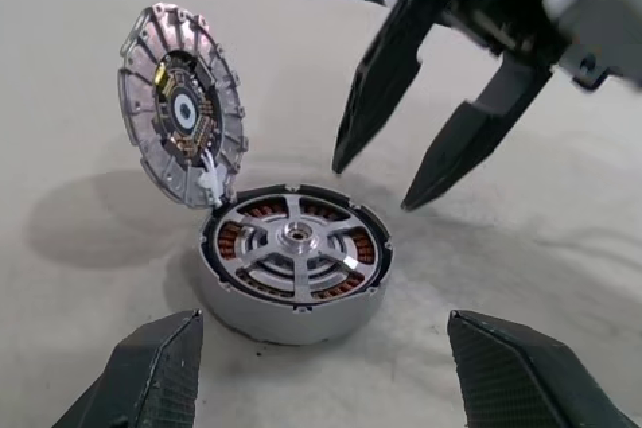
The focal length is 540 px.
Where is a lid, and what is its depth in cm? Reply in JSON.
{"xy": [185, 113], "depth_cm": 22.3}
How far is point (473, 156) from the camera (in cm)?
21.8
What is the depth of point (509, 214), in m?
0.322
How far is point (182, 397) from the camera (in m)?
0.088
